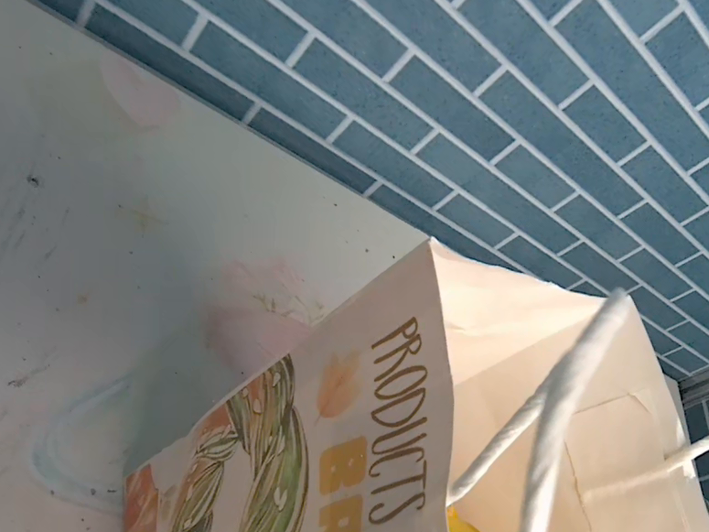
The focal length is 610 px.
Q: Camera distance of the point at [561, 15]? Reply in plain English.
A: About 48.5 centimeters from the camera.
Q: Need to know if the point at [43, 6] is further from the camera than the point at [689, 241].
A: no
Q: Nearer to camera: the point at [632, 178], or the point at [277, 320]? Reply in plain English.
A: The nearer one is the point at [277, 320].
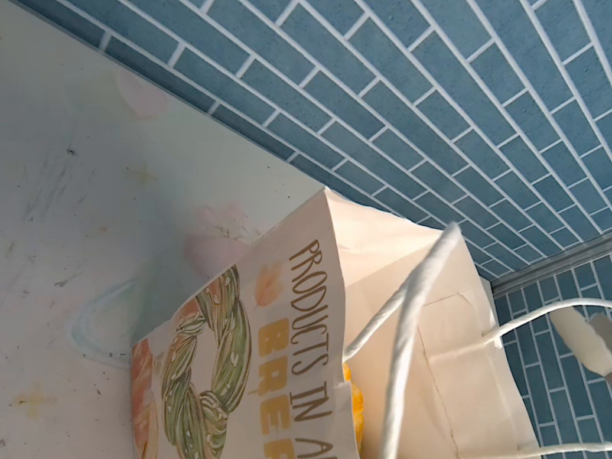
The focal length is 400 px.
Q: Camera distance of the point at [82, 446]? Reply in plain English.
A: About 31.6 centimeters from the camera.
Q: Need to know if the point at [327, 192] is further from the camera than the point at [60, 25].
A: no
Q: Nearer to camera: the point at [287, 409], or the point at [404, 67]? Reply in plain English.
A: The nearer one is the point at [287, 409].
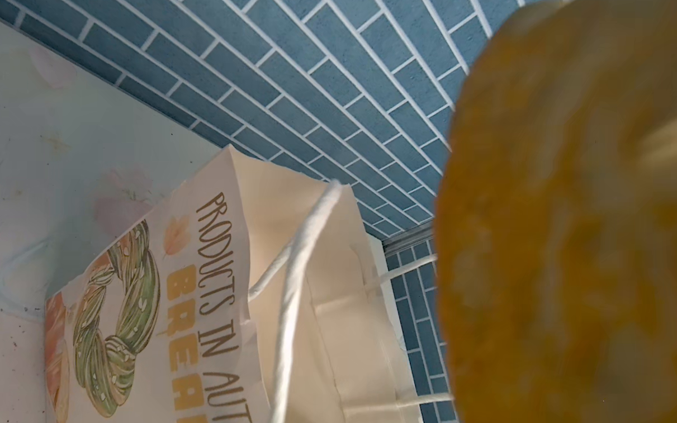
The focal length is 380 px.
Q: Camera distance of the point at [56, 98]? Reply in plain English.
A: About 38.3 centimeters from the camera.
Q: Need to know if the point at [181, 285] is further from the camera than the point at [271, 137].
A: no
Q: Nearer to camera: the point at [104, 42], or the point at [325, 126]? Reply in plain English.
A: The nearer one is the point at [104, 42].
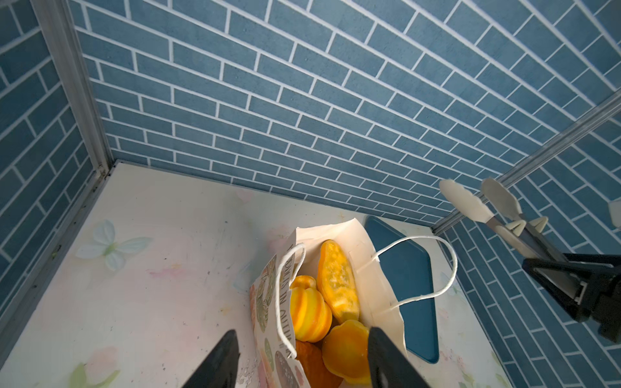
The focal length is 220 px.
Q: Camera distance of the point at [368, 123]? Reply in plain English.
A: About 57.9 centimeters from the camera.
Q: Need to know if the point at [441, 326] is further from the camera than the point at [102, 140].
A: yes
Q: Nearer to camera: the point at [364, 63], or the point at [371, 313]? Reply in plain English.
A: The nearer one is the point at [371, 313].
